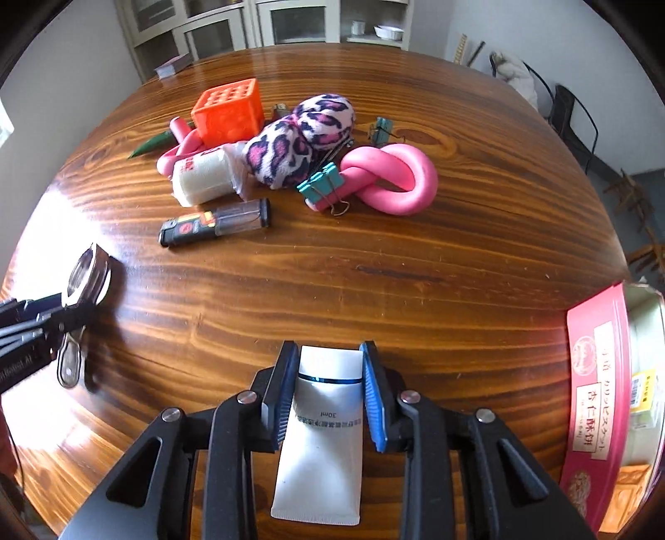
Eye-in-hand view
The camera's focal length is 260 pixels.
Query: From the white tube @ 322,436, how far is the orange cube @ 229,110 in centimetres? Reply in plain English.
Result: Straight-line distance, the white tube @ 322,436 to the orange cube @ 229,110: 22.7 centimeters.
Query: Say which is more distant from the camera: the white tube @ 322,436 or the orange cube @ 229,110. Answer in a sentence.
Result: Of the white tube @ 322,436 and the orange cube @ 229,110, the one farther from the camera is the orange cube.
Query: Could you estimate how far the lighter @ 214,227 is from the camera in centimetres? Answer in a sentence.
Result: The depth of the lighter @ 214,227 is 15.2 centimeters.
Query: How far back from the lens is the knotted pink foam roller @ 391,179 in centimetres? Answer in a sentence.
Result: In this image, the depth of the knotted pink foam roller @ 391,179 is roughly 14.4 centimeters.
